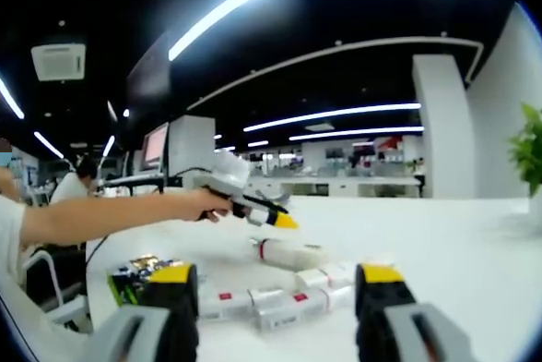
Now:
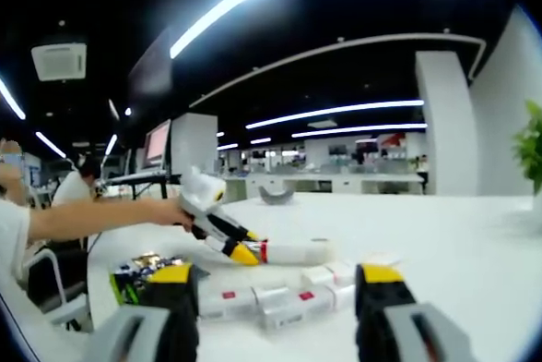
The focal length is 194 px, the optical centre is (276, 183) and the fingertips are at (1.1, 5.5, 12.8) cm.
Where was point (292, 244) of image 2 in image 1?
[288, 248]
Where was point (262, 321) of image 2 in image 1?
[257, 322]
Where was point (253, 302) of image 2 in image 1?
[249, 303]
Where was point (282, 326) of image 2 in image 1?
[277, 327]
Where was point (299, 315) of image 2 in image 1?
[293, 316]
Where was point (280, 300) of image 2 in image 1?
[275, 302]
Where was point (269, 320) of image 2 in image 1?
[264, 321]
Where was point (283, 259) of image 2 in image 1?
[279, 262]
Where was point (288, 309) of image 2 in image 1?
[282, 311]
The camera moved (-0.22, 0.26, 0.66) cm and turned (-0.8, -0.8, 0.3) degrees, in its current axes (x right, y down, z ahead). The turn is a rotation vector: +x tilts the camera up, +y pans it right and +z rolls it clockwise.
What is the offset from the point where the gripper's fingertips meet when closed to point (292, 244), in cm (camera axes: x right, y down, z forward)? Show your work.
In image 1: (288, 248)
Lens distortion: small
With the camera's turn undone = (288, 248) rotated by (0.8, 0.8, -0.3) degrees = (291, 245)
Parallax in x = 291 - 292 = -1 px, too small to triangulate
Depth by eye ≈ 32.5 cm
Right of the camera ≈ 2.9 cm
Down from the camera ≈ 10.7 cm
Offset = (right, down, depth) - fingertips = (2.9, 10.7, 32.5) - (1.1, 5.5, 12.8) = (1.8, 5.2, 19.7) cm
Would closing now pinch that exact spot? no
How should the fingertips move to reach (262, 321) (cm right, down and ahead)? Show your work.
In image 1: (257, 322)
Lens distortion: too large to triangulate
Depth by eye ≈ 17.2 cm
Right of the camera ≈ -1.5 cm
Down from the camera ≈ 15.1 cm
Offset = (right, down, depth) - fingertips = (-1.5, 15.1, 17.2) - (1.1, 5.5, 12.8) = (-2.6, 9.6, 4.4) cm
Would closing now pinch that exact spot? no
